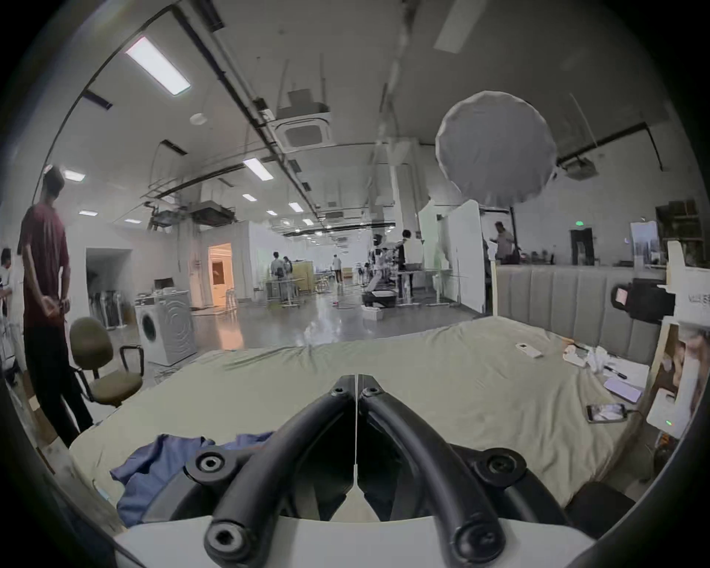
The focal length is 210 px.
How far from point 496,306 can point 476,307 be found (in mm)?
1965

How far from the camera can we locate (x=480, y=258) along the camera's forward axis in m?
2.688

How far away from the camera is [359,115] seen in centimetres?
466.8

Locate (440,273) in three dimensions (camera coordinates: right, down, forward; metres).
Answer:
(1.944, -0.270, 4.555)

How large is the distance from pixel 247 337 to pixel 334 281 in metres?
4.902

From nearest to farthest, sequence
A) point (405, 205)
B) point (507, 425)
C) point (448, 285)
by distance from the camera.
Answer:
point (507, 425) < point (448, 285) < point (405, 205)

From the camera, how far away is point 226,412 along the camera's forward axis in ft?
1.716

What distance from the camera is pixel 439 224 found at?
4251 mm

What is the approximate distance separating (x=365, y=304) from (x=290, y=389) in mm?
3691

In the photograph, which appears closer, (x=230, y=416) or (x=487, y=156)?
(x=230, y=416)

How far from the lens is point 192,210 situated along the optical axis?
527.9 centimetres

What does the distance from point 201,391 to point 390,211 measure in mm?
8222

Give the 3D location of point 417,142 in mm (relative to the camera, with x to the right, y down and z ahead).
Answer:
(2141, -4913, 6019)

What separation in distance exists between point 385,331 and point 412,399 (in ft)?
7.444

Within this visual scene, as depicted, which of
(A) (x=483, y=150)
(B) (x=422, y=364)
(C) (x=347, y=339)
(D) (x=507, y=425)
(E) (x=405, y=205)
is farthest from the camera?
(E) (x=405, y=205)

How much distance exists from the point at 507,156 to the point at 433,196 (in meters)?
6.354

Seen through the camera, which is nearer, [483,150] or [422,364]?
[422,364]

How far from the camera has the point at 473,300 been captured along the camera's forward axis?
3028mm

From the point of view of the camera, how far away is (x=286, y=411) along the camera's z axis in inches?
21.86

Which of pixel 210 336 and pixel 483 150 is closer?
pixel 483 150

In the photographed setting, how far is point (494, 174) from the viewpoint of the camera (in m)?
1.082

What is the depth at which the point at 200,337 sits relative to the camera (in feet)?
9.917

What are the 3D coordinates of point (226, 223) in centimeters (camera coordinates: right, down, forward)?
(-477.0, -228.2, 663.4)
